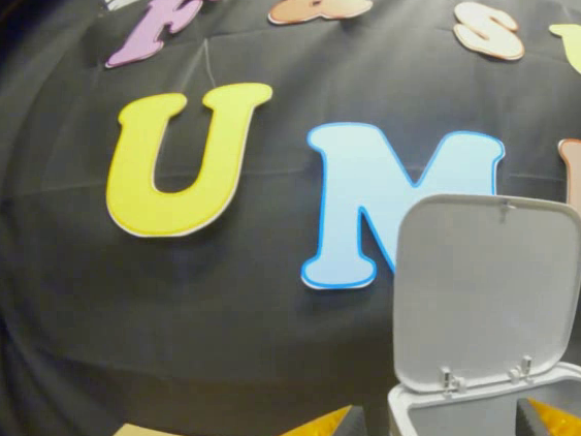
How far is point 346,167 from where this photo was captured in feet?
1.894

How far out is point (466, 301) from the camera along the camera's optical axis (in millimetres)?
264

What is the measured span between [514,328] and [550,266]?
0.086m

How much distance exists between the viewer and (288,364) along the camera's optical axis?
1.814ft

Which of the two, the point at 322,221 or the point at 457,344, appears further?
the point at 322,221

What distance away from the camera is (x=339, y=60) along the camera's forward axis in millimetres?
617

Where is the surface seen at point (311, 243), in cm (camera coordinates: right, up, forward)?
(3.6, -4.9, 57.2)

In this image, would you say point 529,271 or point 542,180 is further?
point 542,180

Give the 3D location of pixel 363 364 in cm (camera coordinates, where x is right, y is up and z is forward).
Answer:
(11.7, -30.0, 53.7)

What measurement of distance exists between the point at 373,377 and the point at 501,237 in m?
0.419

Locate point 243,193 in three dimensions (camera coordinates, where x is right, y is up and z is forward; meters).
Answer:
(-0.088, 0.050, 0.595)

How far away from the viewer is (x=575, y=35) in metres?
0.588

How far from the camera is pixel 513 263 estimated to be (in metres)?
0.260

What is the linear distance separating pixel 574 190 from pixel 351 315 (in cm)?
58.5

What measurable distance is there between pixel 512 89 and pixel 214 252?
0.731m

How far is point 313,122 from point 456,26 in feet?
1.480

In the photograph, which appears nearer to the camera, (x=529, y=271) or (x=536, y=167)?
(x=529, y=271)

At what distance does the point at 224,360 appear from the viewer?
0.567 metres

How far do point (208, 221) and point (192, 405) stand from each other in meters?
0.408

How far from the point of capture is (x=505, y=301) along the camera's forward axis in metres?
0.259

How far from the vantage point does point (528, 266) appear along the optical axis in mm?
258
